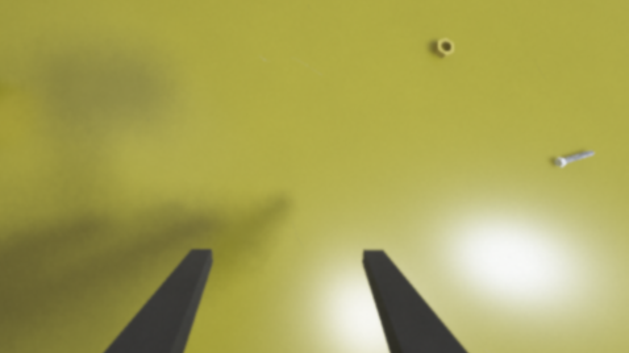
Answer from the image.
Relative to where the gripper currently aims, the spot at (140, 167) lies 73 millimeters to the left and 7 millimeters up.
The nut lies to the gripper's right.
Only counting the approach direction, the bolt is forward of the fingertip plane by 83 millimeters.
To grasp the bolt, the jaws have to slide right.
